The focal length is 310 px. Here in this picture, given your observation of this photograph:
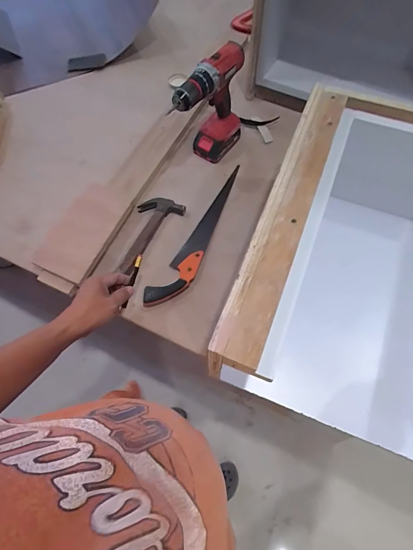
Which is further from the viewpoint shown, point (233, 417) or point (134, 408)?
point (233, 417)

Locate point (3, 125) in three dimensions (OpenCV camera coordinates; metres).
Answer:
(-0.565, -0.417, 0.876)

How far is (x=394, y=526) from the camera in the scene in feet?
3.417

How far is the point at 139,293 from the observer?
631 mm

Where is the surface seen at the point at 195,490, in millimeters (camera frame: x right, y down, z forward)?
(-11, 213, 311)

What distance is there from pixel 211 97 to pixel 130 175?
0.252 m

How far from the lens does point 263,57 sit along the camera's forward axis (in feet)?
2.646

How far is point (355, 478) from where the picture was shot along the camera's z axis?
115.0 cm

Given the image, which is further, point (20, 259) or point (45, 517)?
point (20, 259)

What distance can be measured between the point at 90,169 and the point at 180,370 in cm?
84.3

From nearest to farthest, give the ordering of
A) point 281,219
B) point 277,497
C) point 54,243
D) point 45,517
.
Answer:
point 45,517, point 281,219, point 54,243, point 277,497

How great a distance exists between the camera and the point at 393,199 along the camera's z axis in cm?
65.7

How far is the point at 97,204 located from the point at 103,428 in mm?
551

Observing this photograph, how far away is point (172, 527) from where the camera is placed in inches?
10.06

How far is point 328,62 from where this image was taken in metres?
0.851

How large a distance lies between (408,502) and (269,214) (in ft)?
3.967

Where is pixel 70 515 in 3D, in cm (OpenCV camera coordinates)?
(-9.0, 16.0, 20.9)

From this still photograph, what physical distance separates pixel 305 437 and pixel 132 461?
1.083 meters

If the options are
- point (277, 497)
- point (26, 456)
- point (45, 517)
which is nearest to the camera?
point (45, 517)

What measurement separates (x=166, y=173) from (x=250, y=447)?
1029mm

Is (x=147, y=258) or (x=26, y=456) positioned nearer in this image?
(x=26, y=456)

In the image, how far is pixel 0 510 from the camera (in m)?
0.190

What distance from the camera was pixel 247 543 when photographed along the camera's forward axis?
42.00 inches
